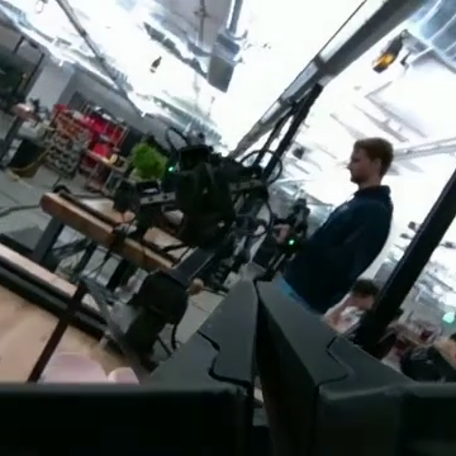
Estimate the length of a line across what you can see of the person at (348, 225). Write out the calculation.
Actual size ≈ 35.4 cm
Edge pixels: (330, 214), (383, 246)
Size in pixels = √((383 − 330)² + (246 − 214)²) = 62 px
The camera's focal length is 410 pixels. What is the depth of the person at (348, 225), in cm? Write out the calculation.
Depth = focal length × actual size ÷ size in pixels = 410 × 35.4 ÷ 62 = 234.1 cm
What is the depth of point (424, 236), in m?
0.74
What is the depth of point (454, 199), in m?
0.74
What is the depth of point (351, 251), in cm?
234.5
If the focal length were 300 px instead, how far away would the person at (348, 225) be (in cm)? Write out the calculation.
Depth = focal length × actual size ÷ size in pixels = 300 × 35.4 ÷ 62 = 171.3 cm
